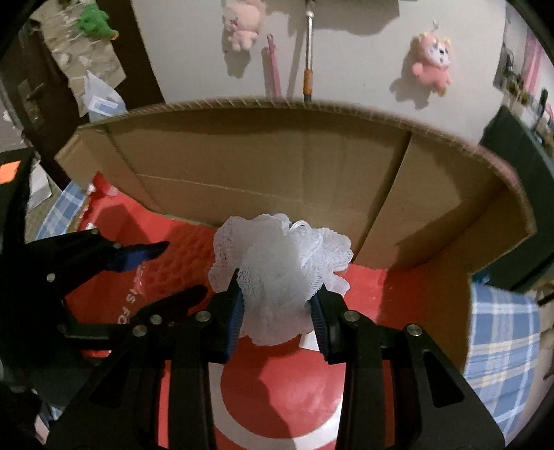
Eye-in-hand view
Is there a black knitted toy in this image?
No.
The red printed sheet @ (277, 398) — depth (mm)?
126
Camera-to-point (150, 318) range (mm)?
95
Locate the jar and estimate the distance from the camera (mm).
Jar not found.
How far is point (193, 120) from me, looking through this camera (mm)?
102
